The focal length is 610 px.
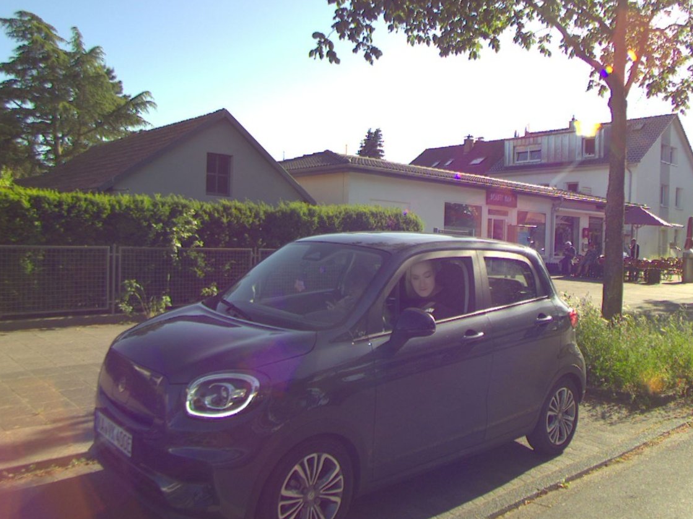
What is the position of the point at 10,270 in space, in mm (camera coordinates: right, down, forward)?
(-4624, 134, 8449)

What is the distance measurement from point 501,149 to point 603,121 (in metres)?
9.91

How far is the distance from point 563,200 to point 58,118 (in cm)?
3507

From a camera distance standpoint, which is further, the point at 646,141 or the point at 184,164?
the point at 646,141

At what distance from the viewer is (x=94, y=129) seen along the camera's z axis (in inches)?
1724

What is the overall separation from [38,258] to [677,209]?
1665 inches

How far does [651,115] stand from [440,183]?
26.6 metres

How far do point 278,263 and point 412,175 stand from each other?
16133 millimetres

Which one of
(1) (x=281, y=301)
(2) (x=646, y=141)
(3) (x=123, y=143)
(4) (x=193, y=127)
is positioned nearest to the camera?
(1) (x=281, y=301)

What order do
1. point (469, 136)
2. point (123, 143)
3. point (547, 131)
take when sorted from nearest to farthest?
1. point (123, 143)
2. point (547, 131)
3. point (469, 136)

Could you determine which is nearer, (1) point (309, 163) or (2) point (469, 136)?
(1) point (309, 163)

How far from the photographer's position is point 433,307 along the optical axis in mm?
4208

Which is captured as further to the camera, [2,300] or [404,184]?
[404,184]

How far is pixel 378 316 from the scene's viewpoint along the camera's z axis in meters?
4.49

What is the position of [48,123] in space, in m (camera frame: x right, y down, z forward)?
(-21.65, -9.51, 44.35)

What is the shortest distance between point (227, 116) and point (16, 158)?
99.1 feet

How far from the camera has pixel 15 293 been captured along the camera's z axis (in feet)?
27.7

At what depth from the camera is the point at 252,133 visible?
53.1 ft

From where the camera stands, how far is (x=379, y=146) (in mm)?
74572

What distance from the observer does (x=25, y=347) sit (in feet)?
22.7

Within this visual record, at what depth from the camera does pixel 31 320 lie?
8.36 metres

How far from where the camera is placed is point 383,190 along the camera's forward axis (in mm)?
19763

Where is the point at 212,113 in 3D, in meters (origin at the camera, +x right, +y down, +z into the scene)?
(-3.38, -3.56, 15.44)
